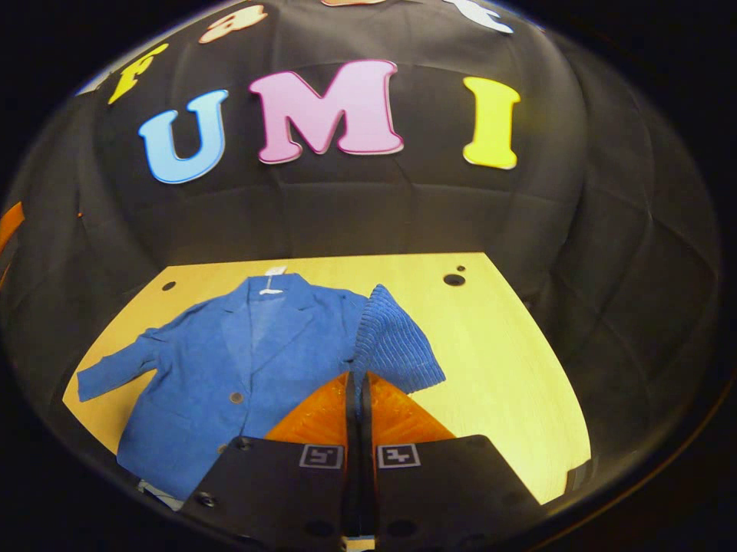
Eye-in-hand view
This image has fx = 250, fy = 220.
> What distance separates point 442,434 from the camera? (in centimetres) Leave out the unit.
8
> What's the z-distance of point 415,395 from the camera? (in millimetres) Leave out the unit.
308
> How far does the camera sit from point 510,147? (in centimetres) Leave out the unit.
46
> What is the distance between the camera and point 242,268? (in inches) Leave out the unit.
27
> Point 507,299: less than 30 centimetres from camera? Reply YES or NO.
NO
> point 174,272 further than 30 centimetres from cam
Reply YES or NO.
YES
